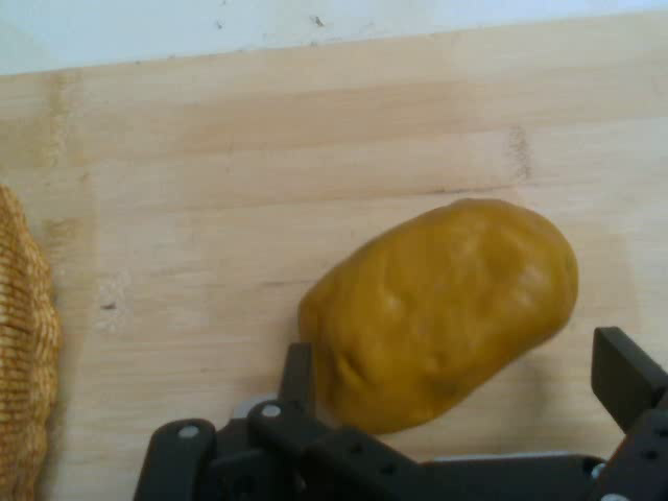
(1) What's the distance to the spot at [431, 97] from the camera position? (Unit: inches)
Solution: 10.0 in
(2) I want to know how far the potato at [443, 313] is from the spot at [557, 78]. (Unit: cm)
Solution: 12.4 cm
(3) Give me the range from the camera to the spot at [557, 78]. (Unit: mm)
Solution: 251 mm
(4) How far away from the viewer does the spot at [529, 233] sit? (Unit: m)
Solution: 0.188 m
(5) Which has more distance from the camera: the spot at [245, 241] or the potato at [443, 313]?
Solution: the spot at [245, 241]
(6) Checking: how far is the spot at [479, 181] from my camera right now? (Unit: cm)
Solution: 24.3 cm
